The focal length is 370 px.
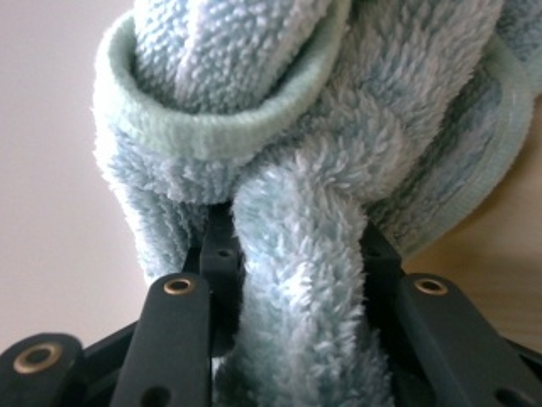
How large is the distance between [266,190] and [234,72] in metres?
0.023

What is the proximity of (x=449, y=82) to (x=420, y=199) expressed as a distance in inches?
1.35

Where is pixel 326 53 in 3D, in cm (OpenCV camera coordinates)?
(1.0, -2.9, 7.1)

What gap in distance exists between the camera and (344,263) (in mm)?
67

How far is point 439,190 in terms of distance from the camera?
0.104 metres

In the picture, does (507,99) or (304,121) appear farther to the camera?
(507,99)

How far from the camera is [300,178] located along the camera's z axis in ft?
0.232

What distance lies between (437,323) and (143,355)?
0.158 ft

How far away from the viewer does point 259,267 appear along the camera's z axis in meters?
0.069

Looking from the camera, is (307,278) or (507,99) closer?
(307,278)

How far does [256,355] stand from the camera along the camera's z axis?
0.067 m

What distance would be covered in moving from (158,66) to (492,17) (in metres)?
0.073

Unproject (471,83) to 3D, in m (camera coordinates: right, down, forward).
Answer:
(0.052, -0.031, 0.099)

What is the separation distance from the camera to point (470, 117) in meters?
0.099

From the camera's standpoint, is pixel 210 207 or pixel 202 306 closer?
pixel 202 306

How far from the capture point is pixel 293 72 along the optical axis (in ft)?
0.232

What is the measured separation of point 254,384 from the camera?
66 millimetres

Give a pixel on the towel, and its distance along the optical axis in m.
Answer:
(315, 128), 0.074 m
